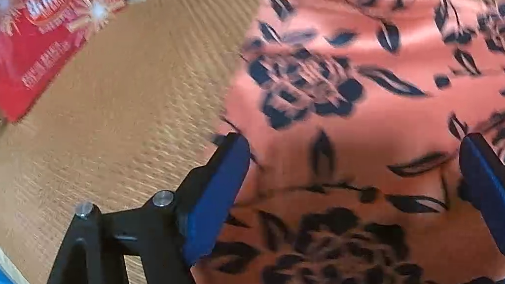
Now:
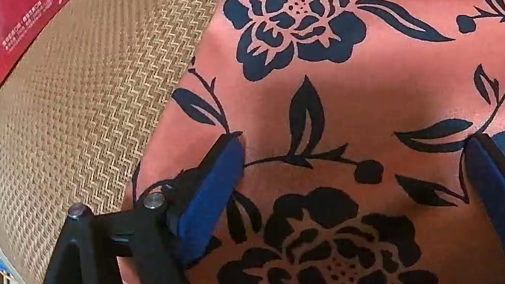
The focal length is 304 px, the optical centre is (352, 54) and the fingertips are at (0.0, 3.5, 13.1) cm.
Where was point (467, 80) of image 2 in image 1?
[443, 124]
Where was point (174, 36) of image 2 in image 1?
[202, 90]
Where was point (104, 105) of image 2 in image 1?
[141, 145]
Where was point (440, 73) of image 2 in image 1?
[422, 121]
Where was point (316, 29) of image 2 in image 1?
[328, 92]
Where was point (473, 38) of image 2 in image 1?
[448, 93]
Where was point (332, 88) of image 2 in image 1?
[341, 137]
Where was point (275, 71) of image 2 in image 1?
[296, 123]
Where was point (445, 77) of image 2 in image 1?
[426, 124]
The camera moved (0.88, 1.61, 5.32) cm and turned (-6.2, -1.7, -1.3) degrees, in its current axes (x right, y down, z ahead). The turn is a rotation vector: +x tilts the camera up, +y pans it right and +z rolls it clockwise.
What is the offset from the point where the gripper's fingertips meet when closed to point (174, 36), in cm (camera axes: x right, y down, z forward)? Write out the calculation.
Match in image 1: (202, 90)
Lens distortion: too large to triangulate
Estimated depth ~ 22.0 cm
Right of the camera ~ -14.8 cm
Down from the camera ~ -1.5 cm
Offset = (right, down, depth) - fingertips = (-14.8, -1.5, 22.0) - (0.0, 3.5, 13.1) = (-14.8, -5.0, 8.9) cm
Between the fingers? no
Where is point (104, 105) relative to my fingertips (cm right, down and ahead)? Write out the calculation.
Match in image 1: (141, 145)
Lens distortion: too large to triangulate
Estimated depth ~ 17.9 cm
Right of the camera ~ -19.7 cm
Down from the camera ~ 4.1 cm
Offset = (right, down, depth) - fingertips = (-19.7, 4.1, 17.9) - (0.0, 3.5, 13.1) = (-19.7, 0.6, 4.8) cm
Between the fingers? no
